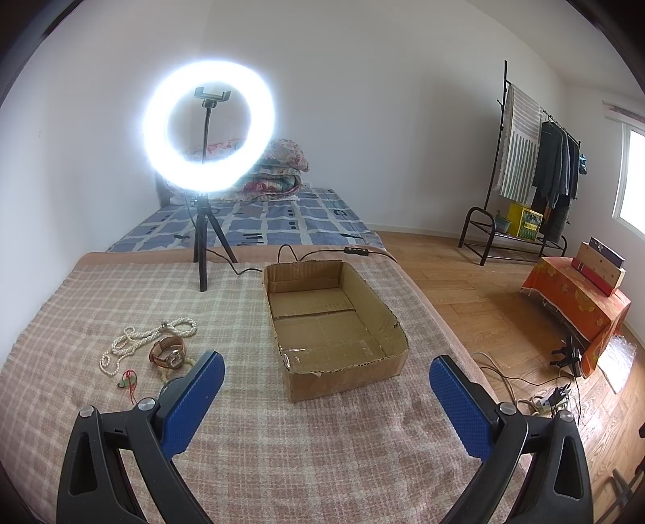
Which one could be packed into the other's tight-fitting case, the cardboard box located at (x=339, y=339) or the brown-strapped watch? Return JSON.
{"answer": "the brown-strapped watch"}
Suppose a drawer is sized exactly for the cardboard box located at (x=339, y=339). Could the brown-strapped watch go in it? Return JSON.
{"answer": "yes"}
